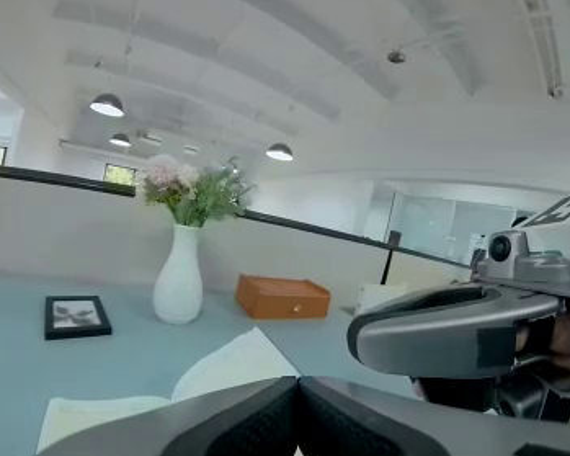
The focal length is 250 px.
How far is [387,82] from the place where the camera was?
369.4cm

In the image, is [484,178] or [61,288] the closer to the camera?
[61,288]

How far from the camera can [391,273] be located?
51.18 inches

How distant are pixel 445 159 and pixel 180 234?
4015mm

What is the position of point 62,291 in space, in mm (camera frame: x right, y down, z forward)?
(-496, 127, 431)

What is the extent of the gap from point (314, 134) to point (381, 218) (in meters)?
2.406

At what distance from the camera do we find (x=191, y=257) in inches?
18.95

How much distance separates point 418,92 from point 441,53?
1.145m

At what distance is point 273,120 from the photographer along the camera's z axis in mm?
5354

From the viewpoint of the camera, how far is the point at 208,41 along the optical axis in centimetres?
344.3

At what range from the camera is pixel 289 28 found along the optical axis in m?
3.012

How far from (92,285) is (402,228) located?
556.1 cm

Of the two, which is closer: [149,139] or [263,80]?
[263,80]

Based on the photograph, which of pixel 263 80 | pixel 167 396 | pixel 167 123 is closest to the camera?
pixel 167 396

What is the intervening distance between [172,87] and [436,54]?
176.14 inches

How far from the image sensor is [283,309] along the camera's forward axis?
0.618 metres

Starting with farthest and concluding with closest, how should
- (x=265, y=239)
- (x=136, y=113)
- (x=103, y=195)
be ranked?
(x=136, y=113), (x=265, y=239), (x=103, y=195)

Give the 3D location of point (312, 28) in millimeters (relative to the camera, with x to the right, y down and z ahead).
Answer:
(362, -2774, 2976)

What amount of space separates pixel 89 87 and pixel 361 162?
16.963 feet

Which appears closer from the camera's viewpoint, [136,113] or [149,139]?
[136,113]

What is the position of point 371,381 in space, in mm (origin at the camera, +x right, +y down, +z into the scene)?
(161, 282, 388)

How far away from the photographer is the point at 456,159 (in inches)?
125.24

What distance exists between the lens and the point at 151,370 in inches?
11.85
